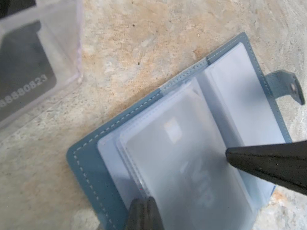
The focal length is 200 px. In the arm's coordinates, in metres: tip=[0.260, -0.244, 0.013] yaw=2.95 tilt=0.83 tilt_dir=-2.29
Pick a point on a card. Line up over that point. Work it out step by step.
Card: at (186, 166)
Going straight down, the gripper lands at: (130, 204)
Error right in the image ≈ 0.027 m
Error up in the image ≈ 0.017 m
Image right, in the arm's axes = (cos(yaw), sin(yaw)) = (cos(2.95), sin(2.95)) = (-0.982, 0.190)
Image up, in the arm's axes = (-sin(yaw), cos(yaw)) = (-0.190, -0.982)
Move = error right × image right + error up × image up = 0.027 × (-0.982, 0.190) + 0.017 × (-0.190, -0.982) = (-0.030, -0.012) m
Target = tip + move = (0.260, -0.244) + (-0.030, -0.012) = (0.230, -0.256) m
Distance to move = √((-0.030)² + (-0.012)²) = 0.032 m
Lined up before the move (within 0.02 m)? 0.032 ≥ 0.02, so no
